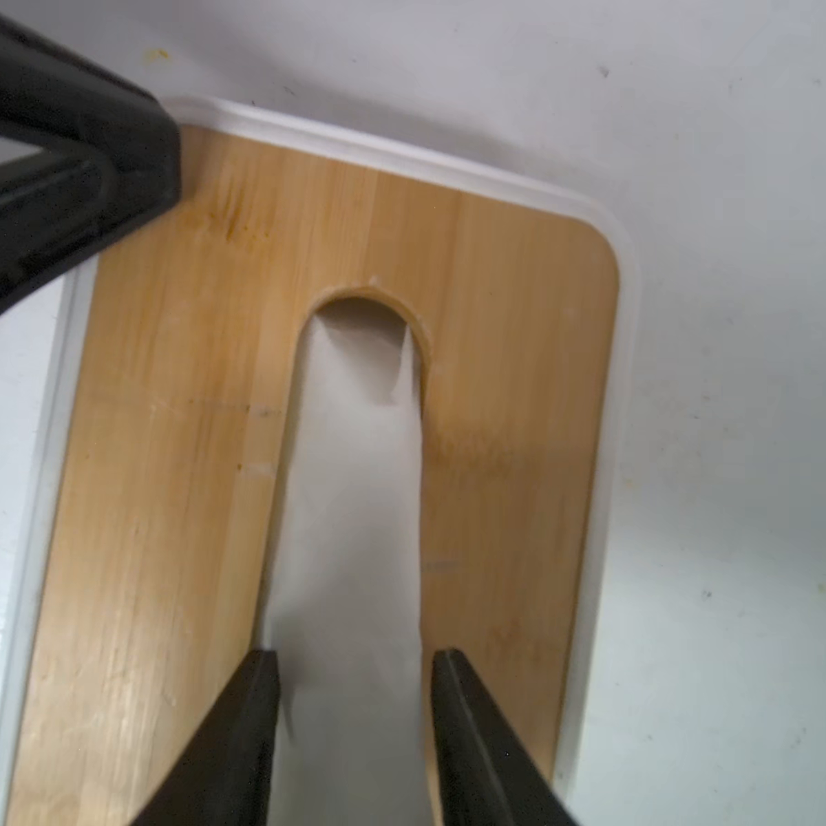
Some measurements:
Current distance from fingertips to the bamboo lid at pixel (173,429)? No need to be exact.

~6 centimetres

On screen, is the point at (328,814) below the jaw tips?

yes

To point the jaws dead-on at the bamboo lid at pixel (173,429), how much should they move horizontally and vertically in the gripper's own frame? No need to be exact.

left by 4 centimetres; up by 4 centimetres

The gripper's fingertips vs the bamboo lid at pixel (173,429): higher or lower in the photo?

lower

